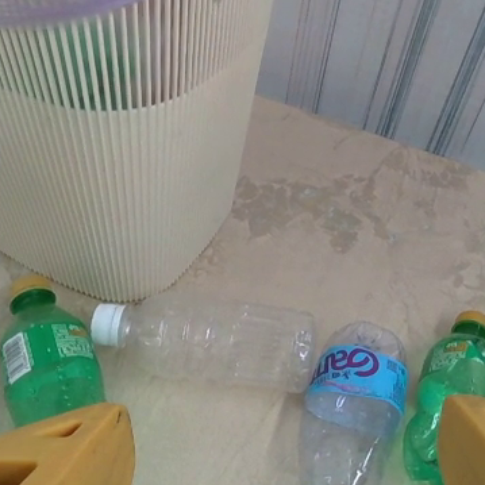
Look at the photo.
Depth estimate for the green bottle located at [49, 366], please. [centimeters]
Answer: Close to 33.5 centimetres.
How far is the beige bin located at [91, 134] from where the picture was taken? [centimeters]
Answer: It's about 31.2 centimetres away.
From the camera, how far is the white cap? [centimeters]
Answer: Depth: 38.3 centimetres.
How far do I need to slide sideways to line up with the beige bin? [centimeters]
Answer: That's 11.3 centimetres left.
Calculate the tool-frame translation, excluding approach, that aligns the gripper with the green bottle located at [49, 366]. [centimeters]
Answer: You'd move 14.8 centimetres left and 15.4 centimetres down.
